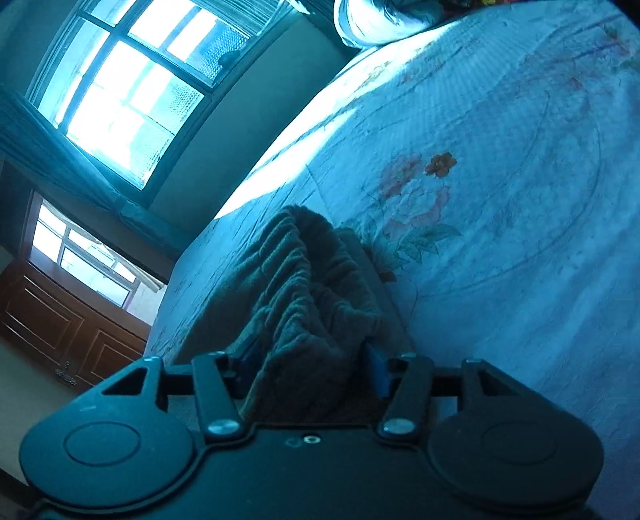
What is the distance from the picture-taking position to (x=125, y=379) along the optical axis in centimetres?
7.3

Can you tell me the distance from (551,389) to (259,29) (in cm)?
232.3

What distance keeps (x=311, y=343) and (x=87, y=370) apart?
2.50 metres

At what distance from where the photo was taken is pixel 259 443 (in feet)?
0.17

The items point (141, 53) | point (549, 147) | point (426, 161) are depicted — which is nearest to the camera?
point (549, 147)

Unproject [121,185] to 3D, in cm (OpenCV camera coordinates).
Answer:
(-129.2, -59.6, 165.7)

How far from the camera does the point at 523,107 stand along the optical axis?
174mm

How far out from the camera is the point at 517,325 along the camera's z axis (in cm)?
11.6

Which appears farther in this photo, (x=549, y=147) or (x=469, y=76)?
(x=469, y=76)

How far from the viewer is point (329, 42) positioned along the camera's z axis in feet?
4.49

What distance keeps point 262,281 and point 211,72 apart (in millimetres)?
2171

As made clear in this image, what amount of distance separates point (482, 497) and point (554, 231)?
145 mm

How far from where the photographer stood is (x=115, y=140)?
1.61m

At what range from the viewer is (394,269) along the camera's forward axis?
215 mm

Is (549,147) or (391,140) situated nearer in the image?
(549,147)

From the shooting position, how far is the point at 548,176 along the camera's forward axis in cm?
13.6

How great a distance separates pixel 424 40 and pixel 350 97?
22.9 centimetres

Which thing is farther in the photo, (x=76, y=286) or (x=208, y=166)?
(x=76, y=286)

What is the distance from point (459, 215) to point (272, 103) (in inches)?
65.77

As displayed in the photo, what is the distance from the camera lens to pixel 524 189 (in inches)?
5.86

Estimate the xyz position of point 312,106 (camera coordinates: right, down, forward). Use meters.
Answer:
(-0.003, -0.619, 0.986)

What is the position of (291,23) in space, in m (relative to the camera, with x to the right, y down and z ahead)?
(-0.127, -1.464, 1.286)

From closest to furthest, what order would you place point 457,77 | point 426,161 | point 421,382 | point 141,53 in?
point 421,382 → point 426,161 → point 457,77 → point 141,53
